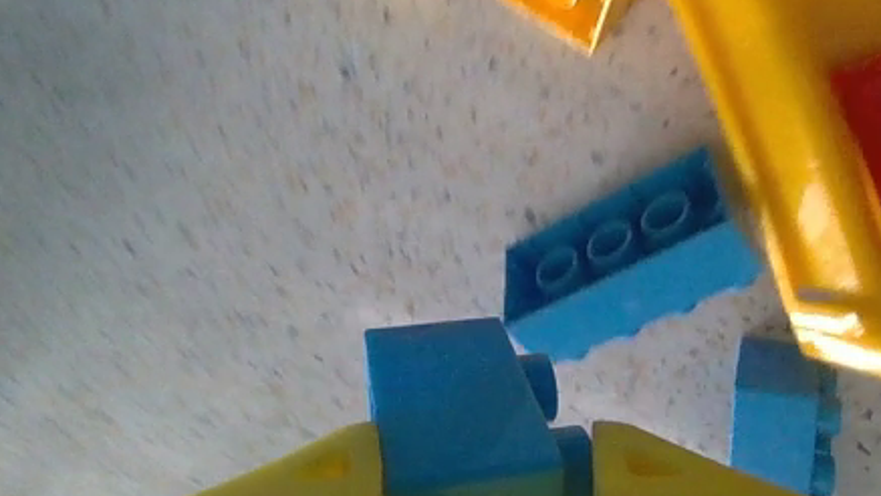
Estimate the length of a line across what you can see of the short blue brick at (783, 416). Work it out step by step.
Physical size ≈ 2.5 cm
Edge pixels: (733, 411), (839, 422)
Size in the image = √((839 − 733)² + (422 − 411)²) = 107 px
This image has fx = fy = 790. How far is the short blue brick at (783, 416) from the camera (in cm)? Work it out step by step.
Depth = focal length × physical size / size in the image = 790 × 2.5 / 107 = 18.5 cm
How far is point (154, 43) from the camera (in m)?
0.27
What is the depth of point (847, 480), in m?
0.21
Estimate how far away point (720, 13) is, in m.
0.17
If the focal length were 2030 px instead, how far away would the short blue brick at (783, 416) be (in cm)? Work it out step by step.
Depth = focal length × physical size / size in the image = 2030 × 2.5 / 107 = 47.4 cm
